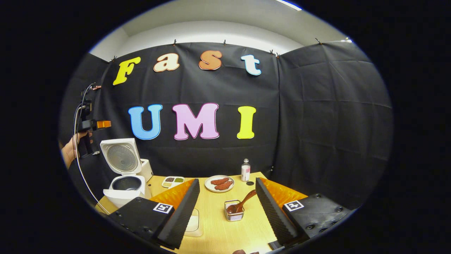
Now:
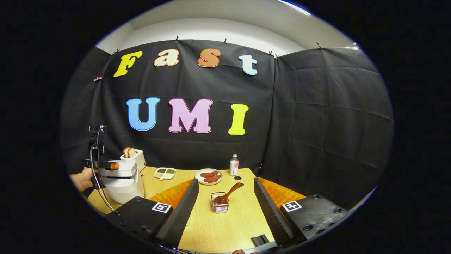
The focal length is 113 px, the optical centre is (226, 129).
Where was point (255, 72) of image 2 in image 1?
[259, 72]
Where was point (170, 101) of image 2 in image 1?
[174, 108]
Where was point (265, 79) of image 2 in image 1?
[269, 78]
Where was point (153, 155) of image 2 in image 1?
[160, 165]
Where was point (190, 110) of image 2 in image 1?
[195, 116]
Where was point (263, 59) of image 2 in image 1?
[265, 58]
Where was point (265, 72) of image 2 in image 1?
[269, 71]
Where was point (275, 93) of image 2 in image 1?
[280, 92]
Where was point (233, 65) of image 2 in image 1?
[235, 66]
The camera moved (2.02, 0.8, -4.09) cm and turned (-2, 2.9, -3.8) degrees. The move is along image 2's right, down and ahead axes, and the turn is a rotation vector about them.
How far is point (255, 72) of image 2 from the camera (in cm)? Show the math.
Same point in image 1: (259, 72)
Lens distortion: too large to triangulate
Estimated depth: about 98.6 cm
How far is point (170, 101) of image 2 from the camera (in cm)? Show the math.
Same point in image 1: (174, 108)
Lens distortion: too large to triangulate
Estimated depth: about 82.1 cm
